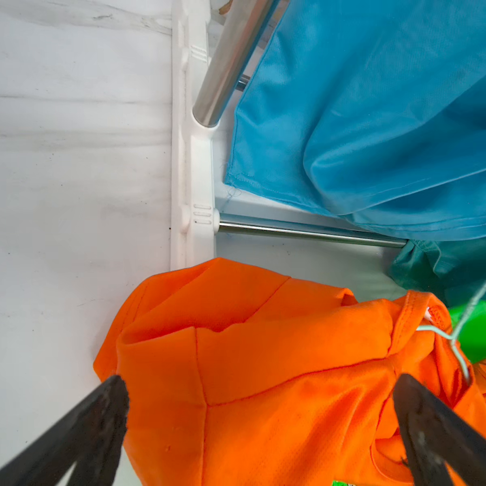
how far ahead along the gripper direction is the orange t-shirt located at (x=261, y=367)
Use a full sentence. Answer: The fingertips would draw even with the orange t-shirt located at (x=261, y=367) after a forward move of 25 millimetres.
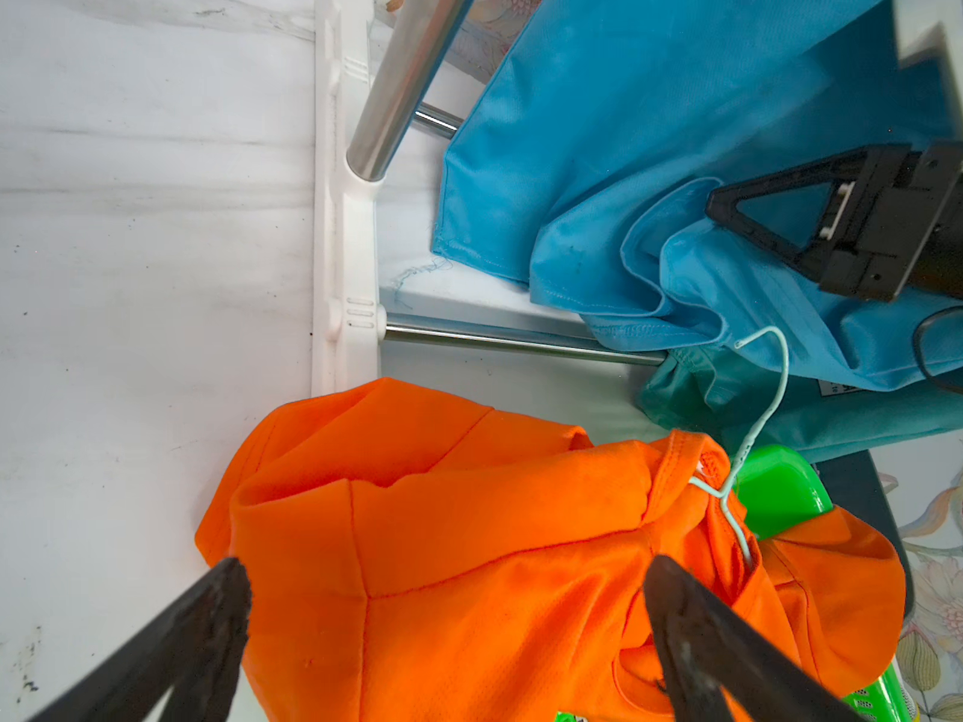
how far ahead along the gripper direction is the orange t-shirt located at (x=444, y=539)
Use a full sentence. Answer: The fingertips would draw even with the orange t-shirt located at (x=444, y=539) after a forward move of 23 millimetres.
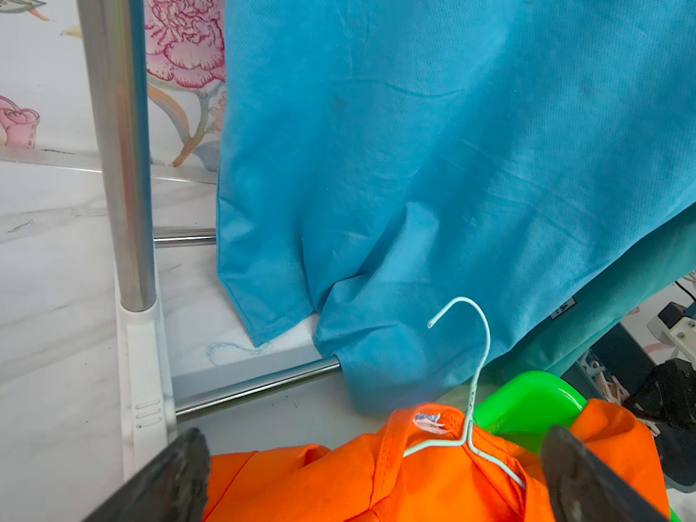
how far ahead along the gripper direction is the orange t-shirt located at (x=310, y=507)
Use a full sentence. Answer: The fingertips would draw even with the orange t-shirt located at (x=310, y=507) after a forward move of 40 millimetres.
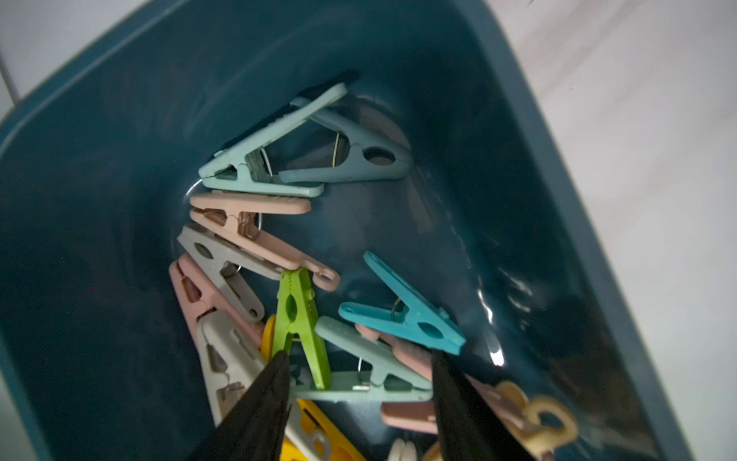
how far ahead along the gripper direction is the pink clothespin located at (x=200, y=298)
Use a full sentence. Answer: The fingertips would draw even with the pink clothespin located at (x=200, y=298) after a forward move of 31 millimetres.
